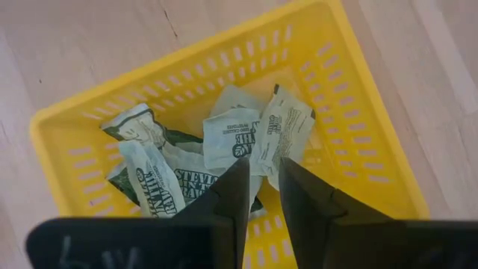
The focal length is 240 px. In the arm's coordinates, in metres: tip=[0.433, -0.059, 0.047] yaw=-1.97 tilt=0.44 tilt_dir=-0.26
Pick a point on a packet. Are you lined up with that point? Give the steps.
Packet: pixel (153, 180)
Going straight down, the gripper lands at: (260, 170)
Gap right in the picture ≈ -0.058 m
Gap up in the picture ≈ -0.006 m
Picture right, in the arm's axes = (cos(yaw), sin(yaw)) = (cos(-1.97), sin(-1.97)) = (-0.389, -0.921)
Picture up, in the arm's axes = (-sin(yaw), cos(yaw)) = (0.921, -0.389)
Move = gap right · picture right + gap up · picture up = -0.058 · (-0.389, -0.921) + (-0.006) · (0.921, -0.389) = (0.017, 0.056) m
New position = tip + move = (0.433, -0.059) + (0.017, 0.056) = (0.450, -0.003) m
Length of the move = √(0.017² + 0.056²) = 0.059 m
Lined up (within 0.02 m)? 0.059 ≥ 0.02, so no
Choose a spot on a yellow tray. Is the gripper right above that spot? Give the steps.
Yellow tray: pixel (293, 48)
Going straight down, the gripper lands at: (260, 170)
Gap right in the picture ≈ 0.019 m
Gap up in the picture ≈ 0.069 m
Picture right, in the arm's axes = (cos(yaw), sin(yaw)) = (cos(-1.97), sin(-1.97)) = (-0.389, -0.921)
Picture up, in the arm's axes = (-sin(yaw), cos(yaw)) = (0.921, -0.389)
Move = gap right · picture right + gap up · picture up = 0.019 · (-0.389, -0.921) + 0.069 · (0.921, -0.389) = (0.056, -0.044) m
New position = tip + move = (0.433, -0.059) + (0.056, -0.044) = (0.489, -0.103) m
Length of the move = √(0.056² + (-0.044)²) = 0.071 m
Lined up (within 0.02 m)? 0.071 ≥ 0.02, so no
